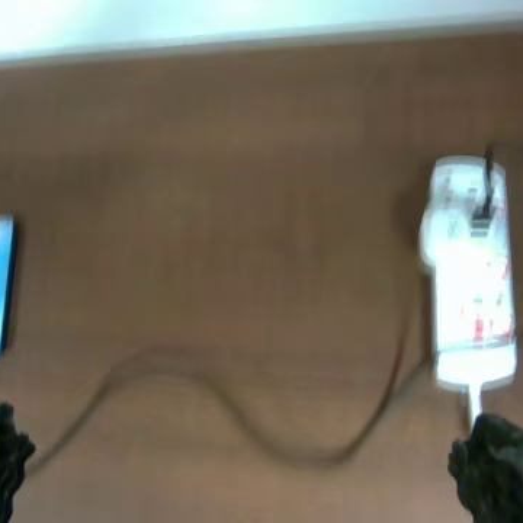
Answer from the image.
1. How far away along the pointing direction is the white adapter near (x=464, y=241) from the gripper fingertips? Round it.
30 cm.
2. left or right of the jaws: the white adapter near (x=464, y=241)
Right.
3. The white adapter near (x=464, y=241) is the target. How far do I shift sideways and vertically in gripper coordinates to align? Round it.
19 cm to the right; 8 cm down.
